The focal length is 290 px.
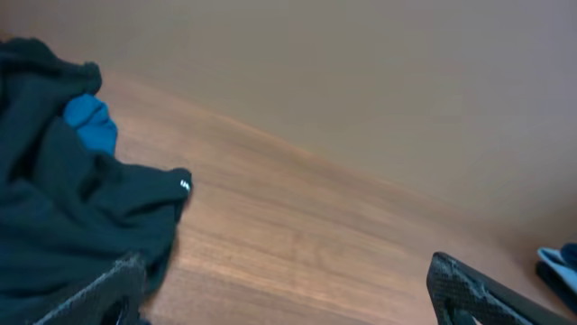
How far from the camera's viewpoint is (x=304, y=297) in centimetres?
30.9

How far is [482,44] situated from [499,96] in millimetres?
115

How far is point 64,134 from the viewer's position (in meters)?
0.302

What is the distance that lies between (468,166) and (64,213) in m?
0.727

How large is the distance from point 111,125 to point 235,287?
29.4 cm

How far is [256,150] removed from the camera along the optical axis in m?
0.540

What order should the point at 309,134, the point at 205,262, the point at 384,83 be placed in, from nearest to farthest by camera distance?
the point at 205,262
the point at 384,83
the point at 309,134

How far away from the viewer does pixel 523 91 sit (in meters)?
0.569

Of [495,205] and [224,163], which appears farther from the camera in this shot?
[495,205]

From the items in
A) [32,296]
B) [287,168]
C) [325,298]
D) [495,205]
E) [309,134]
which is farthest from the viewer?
[495,205]

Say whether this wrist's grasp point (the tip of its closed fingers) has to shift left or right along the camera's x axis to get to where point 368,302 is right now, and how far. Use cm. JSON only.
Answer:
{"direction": "right", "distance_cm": 9.3}

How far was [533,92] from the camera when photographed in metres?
0.569

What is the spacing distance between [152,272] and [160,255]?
1.5 centimetres

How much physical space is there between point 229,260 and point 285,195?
0.166m

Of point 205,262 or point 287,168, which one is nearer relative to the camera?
point 205,262

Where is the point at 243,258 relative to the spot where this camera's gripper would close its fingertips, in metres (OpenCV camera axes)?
(-0.048, 0.070, 0.224)

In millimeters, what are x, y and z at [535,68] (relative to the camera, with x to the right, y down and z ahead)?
(465, -179, 547)

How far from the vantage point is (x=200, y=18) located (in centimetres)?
52.1

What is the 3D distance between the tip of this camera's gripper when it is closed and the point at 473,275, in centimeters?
5.3

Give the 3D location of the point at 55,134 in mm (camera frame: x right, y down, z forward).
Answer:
(-242, -29, 300)

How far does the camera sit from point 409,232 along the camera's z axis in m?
0.515

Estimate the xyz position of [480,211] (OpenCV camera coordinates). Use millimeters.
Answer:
(476, 120, 720)

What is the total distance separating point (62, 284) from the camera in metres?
0.227

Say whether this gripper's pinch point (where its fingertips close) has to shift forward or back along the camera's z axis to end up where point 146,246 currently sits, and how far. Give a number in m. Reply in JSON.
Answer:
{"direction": "forward", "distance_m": 0.169}

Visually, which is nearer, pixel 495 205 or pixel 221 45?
pixel 221 45

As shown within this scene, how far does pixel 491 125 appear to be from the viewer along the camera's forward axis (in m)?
0.607

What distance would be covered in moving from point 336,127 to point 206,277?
0.425m
